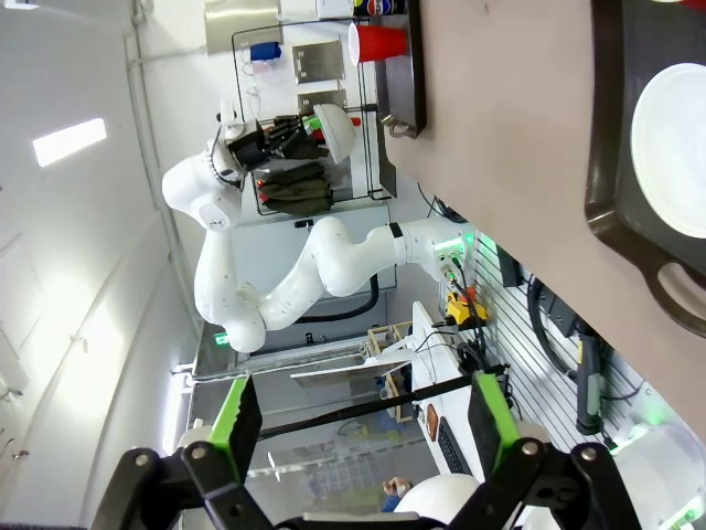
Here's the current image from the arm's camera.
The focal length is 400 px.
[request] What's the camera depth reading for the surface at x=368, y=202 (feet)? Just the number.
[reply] 15.7
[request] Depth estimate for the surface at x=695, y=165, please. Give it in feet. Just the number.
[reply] 0.7
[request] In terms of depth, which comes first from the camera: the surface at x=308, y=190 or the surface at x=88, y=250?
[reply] surface at x=88, y=250
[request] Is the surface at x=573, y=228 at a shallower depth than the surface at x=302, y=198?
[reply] yep
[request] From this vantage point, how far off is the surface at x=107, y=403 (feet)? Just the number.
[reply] 7.1
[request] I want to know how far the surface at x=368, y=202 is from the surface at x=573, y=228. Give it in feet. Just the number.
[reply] 14.6
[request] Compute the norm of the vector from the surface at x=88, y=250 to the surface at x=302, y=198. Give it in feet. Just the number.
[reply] 8.2
